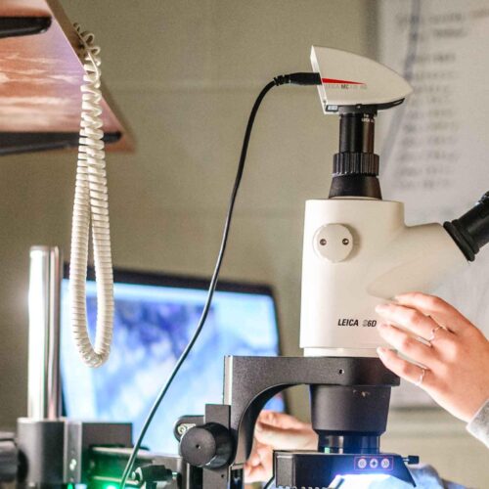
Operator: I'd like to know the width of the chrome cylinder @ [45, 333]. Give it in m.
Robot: 0.03 meters
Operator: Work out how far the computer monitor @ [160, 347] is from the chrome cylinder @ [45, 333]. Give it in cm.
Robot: 59 centimeters
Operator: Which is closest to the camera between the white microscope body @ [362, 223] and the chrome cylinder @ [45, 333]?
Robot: the white microscope body
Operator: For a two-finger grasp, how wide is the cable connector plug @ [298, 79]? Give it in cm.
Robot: 1 centimeter
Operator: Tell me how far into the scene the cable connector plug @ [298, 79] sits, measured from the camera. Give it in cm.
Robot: 139 centimeters
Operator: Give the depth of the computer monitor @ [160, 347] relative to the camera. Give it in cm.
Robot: 208 centimeters
